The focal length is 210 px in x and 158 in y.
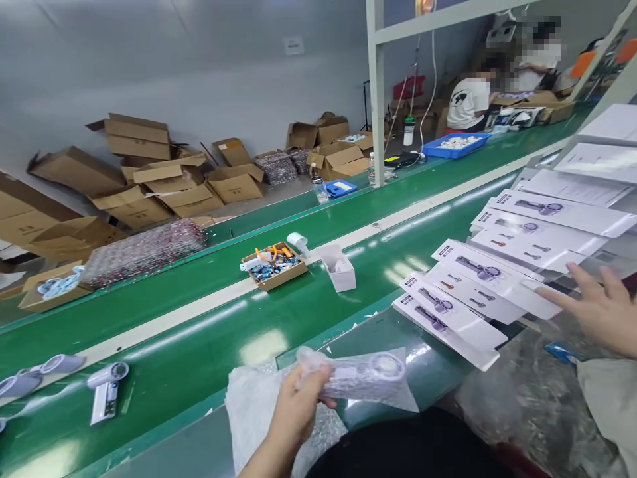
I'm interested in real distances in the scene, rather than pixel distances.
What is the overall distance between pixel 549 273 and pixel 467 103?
3.059m

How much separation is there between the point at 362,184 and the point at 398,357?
48.46 inches

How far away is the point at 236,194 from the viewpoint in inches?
111.47

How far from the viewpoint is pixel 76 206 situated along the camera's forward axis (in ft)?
9.811

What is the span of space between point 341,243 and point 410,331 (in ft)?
1.620

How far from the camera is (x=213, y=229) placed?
3.882ft

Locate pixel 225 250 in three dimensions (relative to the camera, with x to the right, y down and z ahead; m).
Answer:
(-0.501, 0.082, 1.178)

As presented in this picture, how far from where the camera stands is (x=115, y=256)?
105.7 cm

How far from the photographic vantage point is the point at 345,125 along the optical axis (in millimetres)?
3828

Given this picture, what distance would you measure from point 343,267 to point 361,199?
0.924 meters

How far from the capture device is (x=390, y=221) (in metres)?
0.982

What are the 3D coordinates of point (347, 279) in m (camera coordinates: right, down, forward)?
(0.092, 0.167, 0.641)

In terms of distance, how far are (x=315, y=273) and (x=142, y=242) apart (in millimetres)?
896

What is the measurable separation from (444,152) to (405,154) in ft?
0.945

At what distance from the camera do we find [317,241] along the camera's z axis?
1484 mm

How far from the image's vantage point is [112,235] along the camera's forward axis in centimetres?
243.6

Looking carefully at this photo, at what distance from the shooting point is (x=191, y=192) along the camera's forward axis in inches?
105.38

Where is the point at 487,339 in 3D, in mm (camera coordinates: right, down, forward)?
(382, 301, 442)
